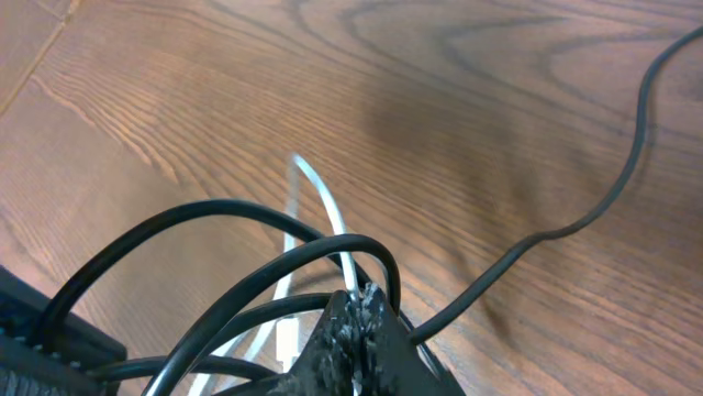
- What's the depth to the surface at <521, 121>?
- 27.7 centimetres
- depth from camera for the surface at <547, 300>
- 23.3 centimetres
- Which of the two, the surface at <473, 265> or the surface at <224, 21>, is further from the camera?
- the surface at <224, 21>
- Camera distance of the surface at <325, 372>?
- 6.2 centimetres
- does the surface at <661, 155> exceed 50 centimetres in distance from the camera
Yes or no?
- no
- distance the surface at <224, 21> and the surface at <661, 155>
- 48.7 centimetres
